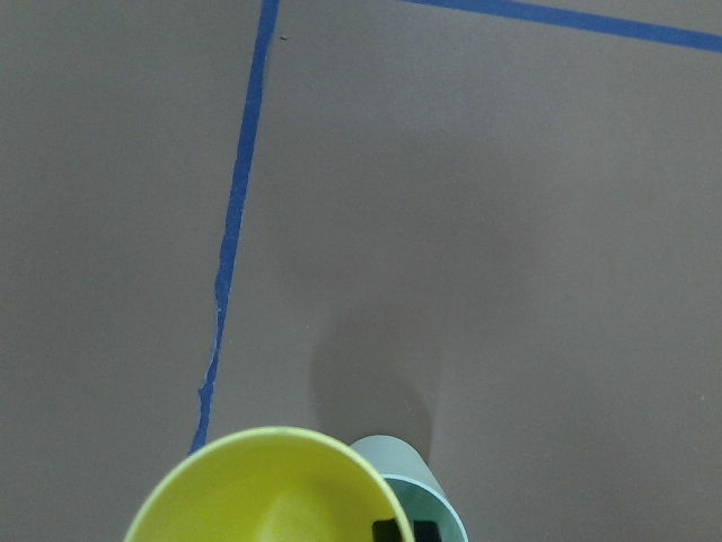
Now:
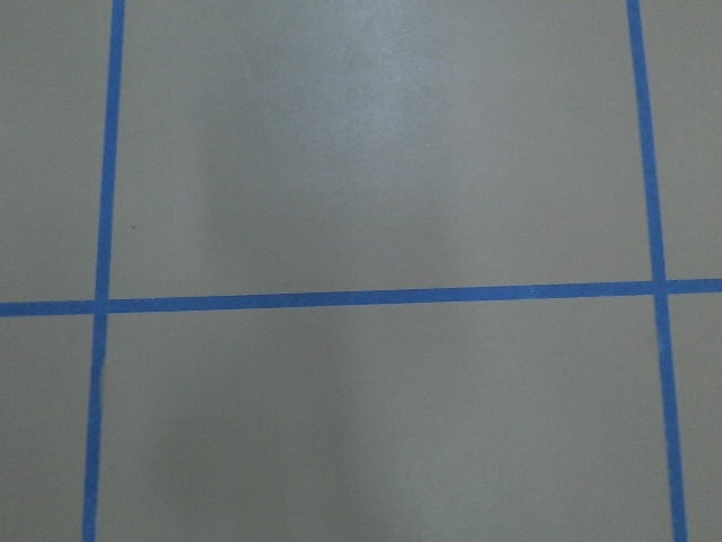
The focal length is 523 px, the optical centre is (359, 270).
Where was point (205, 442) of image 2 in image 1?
[373, 146]
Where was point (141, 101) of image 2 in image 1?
out of view
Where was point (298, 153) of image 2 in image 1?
out of view
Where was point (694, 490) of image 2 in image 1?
out of view
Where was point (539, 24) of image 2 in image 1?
out of view
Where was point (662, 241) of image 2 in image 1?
out of view
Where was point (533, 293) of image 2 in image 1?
out of view
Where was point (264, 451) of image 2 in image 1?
[437, 169]
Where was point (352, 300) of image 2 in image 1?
[571, 18]
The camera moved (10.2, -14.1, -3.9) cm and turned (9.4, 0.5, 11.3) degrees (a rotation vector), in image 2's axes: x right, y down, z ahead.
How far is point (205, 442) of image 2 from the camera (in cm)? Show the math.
In image 1: (373, 146)
Lens distortion: small
Without the rotation = (373, 146) rotated by (-9.4, -0.5, -11.3) degrees = (353, 234)
Shift in y = 234 - 442 = -208 px
Pixels from centre = 234 - 270 = -36 px
Depth = (focal length * move down - pixels from centre * move ahead) / shift = (523 * (-14.1) - (-36) * (-3.9)) / (-208) = (-7374.3 - 140.4) / (-208) = -7514.7 / (-208) = 36.1 cm
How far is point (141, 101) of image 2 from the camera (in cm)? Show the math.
In image 1: out of view, so can't triangulate
Depth by eye: about 39.2 cm
